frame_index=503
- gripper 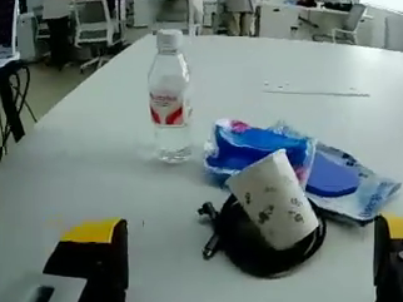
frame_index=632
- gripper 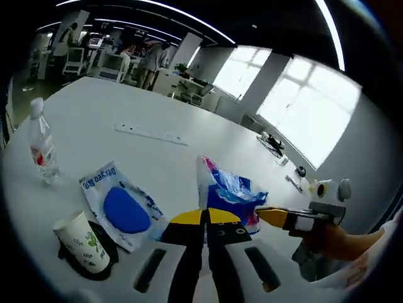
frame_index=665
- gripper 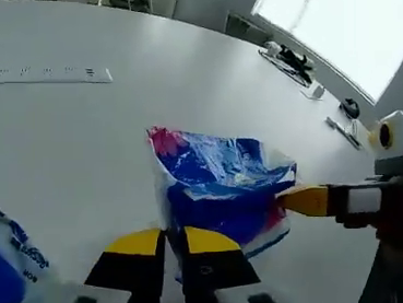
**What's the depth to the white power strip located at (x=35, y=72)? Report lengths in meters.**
approximately 0.304m

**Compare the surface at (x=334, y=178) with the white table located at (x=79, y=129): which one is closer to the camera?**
the white table located at (x=79, y=129)

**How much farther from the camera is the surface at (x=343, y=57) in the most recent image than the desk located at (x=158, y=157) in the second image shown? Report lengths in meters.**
1.400m

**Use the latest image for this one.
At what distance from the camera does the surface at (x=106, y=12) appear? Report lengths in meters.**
approximately 0.682m

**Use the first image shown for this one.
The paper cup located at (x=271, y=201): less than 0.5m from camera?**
yes

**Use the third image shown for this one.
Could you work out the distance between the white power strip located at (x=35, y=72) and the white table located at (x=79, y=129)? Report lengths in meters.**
approximately 0.162m

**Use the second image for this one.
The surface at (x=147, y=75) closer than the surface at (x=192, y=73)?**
yes

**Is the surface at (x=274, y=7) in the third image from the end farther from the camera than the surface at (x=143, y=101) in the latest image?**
yes

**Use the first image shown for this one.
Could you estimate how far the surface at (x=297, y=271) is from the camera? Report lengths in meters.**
approximately 0.227m

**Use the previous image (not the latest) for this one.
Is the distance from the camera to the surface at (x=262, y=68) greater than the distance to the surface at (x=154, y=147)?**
yes

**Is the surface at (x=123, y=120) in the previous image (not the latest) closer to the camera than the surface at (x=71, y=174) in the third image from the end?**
no

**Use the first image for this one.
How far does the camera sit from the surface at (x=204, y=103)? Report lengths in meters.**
approximately 0.524m

